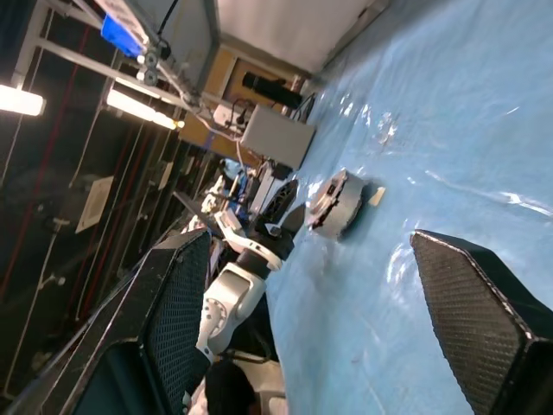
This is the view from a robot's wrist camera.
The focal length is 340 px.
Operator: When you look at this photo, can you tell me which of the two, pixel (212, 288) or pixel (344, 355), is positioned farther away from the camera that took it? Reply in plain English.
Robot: In this photo, of pixel (212, 288) and pixel (344, 355), the more distant one is pixel (212, 288).
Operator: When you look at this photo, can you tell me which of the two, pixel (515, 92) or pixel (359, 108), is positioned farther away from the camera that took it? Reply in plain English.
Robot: In this photo, of pixel (515, 92) and pixel (359, 108), the more distant one is pixel (359, 108).
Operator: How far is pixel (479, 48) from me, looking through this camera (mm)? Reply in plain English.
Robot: Pixel (479, 48) lies at roughly 294 millimetres from the camera.
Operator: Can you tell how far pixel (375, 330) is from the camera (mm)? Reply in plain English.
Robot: From the viewpoint of this photo, pixel (375, 330) is 280 millimetres away.
